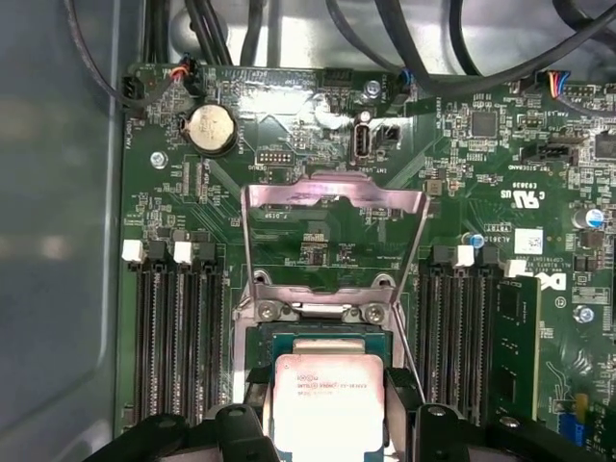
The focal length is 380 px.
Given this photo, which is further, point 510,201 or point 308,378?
point 510,201

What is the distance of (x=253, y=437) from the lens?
92mm

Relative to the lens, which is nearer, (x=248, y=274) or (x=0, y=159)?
(x=0, y=159)

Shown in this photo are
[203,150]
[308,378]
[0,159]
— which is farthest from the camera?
[203,150]

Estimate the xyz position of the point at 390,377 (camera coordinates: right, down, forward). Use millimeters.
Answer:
(29, 51, 136)

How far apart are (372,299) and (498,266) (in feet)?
0.180

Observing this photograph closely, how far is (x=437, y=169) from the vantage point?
0.173 meters

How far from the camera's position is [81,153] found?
0.467ft

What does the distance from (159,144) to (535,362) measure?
178 millimetres

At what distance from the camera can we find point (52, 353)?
12.9cm

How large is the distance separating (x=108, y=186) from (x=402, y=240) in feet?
0.431

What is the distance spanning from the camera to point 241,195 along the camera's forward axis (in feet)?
0.552

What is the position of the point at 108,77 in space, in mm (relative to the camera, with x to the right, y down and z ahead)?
(-84, -67, 159)

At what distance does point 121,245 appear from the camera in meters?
0.169

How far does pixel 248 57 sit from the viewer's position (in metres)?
0.186

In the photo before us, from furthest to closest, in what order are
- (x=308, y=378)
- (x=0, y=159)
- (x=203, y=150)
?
(x=203, y=150), (x=308, y=378), (x=0, y=159)

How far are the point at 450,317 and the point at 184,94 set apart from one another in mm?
156

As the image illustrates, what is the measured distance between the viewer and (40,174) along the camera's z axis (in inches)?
4.74

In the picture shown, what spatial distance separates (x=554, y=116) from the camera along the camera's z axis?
0.175 metres

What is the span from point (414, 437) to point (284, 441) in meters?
0.063

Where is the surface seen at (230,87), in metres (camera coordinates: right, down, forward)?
(-0.035, -0.067, 0.172)

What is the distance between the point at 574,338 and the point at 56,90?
233 millimetres

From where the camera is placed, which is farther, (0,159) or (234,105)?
(234,105)
